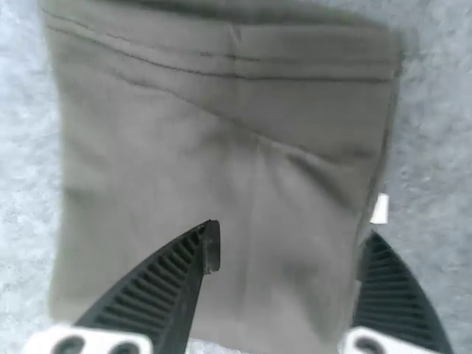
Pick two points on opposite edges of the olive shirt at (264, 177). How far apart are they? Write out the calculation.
Physical size ≈ 16.6 cm
Opposite edges: (63, 177), (381, 177)
Size in pixels = 381 − 63 = 318 px
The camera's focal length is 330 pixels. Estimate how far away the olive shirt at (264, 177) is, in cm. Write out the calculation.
Distance from the camera = focal length × physical size / size in pixels = 330 × 16.6 / 318 = 17.2 cm
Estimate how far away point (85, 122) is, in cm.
17.1
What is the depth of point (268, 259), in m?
0.163
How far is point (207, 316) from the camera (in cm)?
17.4
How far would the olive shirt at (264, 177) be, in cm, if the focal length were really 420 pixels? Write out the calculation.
Distance from the camera = focal length × physical size / size in pixels = 420 × 16.6 / 318 = 21.9 cm
